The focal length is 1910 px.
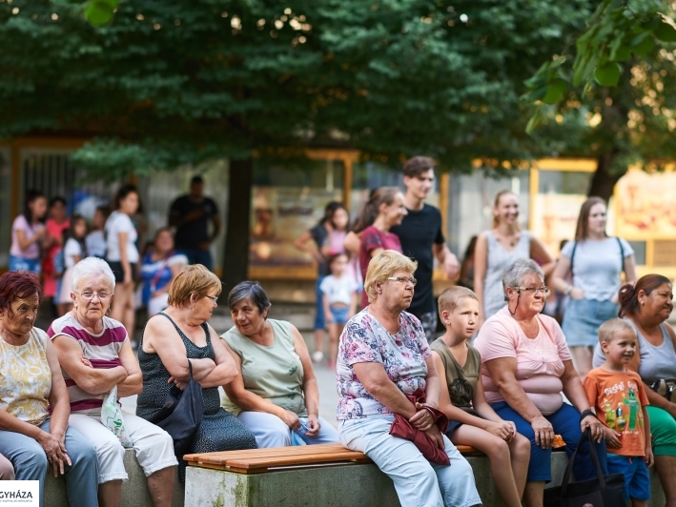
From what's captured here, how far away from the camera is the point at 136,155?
24156mm

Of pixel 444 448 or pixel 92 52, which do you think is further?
pixel 92 52

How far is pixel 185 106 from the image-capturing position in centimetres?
2419

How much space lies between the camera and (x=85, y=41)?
23.4m

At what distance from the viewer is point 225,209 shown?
110ft

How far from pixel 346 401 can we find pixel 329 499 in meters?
0.60

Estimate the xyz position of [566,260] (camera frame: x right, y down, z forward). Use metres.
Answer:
(1.87, 0.06, 15.62)

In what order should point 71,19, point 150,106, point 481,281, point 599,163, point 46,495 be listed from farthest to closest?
point 599,163
point 150,106
point 71,19
point 481,281
point 46,495

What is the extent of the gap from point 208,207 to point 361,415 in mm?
17085

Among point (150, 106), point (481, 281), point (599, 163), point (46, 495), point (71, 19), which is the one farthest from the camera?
point (599, 163)

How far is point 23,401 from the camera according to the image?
9.30 m

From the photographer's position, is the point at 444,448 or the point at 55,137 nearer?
the point at 444,448

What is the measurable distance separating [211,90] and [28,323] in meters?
16.2

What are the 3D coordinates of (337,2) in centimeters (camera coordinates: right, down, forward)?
(-1, -311, 2365)

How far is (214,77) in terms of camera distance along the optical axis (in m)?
24.4

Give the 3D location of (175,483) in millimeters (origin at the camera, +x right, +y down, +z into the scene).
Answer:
(-860, 1221, 10140)

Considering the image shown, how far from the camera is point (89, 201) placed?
31442 millimetres

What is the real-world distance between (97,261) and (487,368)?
95.3 inches

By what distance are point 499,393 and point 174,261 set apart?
12946 mm

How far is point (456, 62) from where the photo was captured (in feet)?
75.1

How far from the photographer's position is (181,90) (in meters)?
24.4

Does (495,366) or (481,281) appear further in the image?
(481,281)

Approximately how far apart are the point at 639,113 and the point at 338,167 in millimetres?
5959
